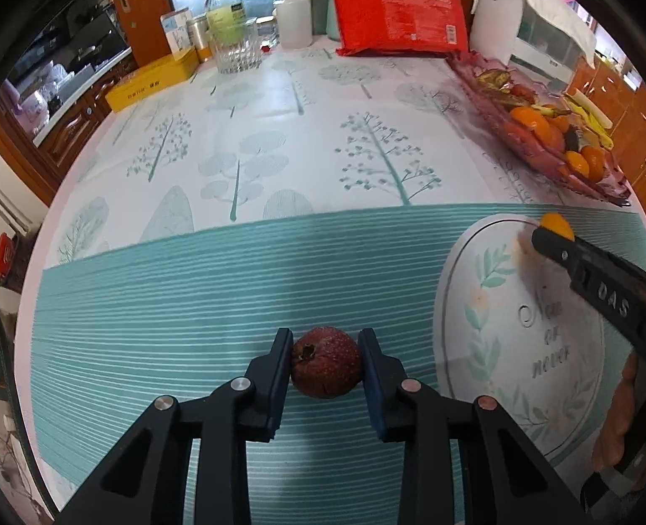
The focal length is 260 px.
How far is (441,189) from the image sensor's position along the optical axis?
18.7 cm

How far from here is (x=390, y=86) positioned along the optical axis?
26.6cm

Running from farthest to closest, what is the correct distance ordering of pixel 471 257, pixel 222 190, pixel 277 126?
pixel 277 126 → pixel 222 190 → pixel 471 257

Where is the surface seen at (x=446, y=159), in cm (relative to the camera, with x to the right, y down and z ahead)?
(11.3, -9.5, 20.3)

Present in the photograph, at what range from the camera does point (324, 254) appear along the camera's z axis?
164mm

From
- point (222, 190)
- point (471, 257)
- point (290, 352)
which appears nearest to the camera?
point (290, 352)

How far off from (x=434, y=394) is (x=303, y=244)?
0.406 feet

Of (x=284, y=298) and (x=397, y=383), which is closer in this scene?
(x=397, y=383)

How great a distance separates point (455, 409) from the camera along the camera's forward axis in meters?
0.06

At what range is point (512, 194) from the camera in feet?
0.61

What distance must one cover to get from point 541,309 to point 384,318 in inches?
5.14

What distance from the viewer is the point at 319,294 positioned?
0.15m

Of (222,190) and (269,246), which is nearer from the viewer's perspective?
(269,246)

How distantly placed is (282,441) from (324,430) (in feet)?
0.08

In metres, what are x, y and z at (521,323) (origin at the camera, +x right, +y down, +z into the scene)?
(0.140, 0.041, 0.138)

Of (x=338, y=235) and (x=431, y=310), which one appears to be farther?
(x=338, y=235)

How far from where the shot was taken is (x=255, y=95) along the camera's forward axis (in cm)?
26.2

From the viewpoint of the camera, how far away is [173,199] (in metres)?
0.19

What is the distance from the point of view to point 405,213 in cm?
17.7

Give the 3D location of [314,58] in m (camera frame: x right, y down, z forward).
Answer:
(-0.013, -0.328, 0.318)

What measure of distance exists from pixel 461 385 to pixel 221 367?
14.3cm

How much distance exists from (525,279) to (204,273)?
0.23 m

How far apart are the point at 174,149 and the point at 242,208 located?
135 mm
